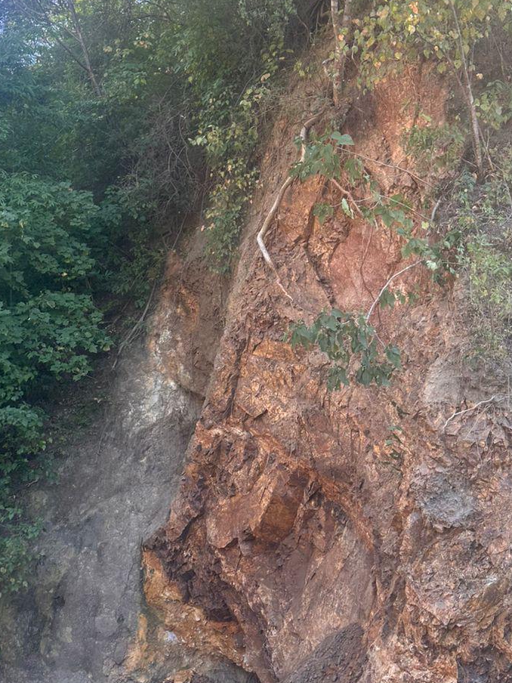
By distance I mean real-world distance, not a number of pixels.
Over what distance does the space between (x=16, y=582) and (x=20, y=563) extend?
0.19m

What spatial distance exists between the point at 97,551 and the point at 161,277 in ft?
10.5

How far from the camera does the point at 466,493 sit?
17.3ft

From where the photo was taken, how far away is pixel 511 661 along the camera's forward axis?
4857 millimetres

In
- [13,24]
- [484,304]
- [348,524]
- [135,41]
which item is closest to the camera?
[484,304]

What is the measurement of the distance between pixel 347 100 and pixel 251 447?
3288mm

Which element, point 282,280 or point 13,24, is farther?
point 13,24

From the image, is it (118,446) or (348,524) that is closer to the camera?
(348,524)

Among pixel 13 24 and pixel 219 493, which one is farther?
pixel 13 24

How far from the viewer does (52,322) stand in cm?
893

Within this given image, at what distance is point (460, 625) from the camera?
5.00 meters

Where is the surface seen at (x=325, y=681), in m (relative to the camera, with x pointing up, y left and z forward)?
(-2.57, -0.53, 6.17)

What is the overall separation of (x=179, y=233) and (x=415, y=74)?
376 cm

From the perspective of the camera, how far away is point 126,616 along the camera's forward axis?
805 cm

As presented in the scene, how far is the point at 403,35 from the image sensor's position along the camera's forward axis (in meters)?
6.47

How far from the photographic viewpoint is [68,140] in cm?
1026

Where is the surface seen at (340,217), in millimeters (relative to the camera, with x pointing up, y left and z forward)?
(1113, -755, 7148)

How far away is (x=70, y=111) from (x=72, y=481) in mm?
4689

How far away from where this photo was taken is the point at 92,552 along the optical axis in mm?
8337

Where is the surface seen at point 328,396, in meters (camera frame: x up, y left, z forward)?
(-0.45, -0.61, 6.68)

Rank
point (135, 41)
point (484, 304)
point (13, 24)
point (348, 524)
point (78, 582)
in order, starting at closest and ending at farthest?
point (484, 304) → point (348, 524) → point (78, 582) → point (135, 41) → point (13, 24)

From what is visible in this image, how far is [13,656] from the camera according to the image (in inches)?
315

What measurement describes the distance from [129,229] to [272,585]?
482cm
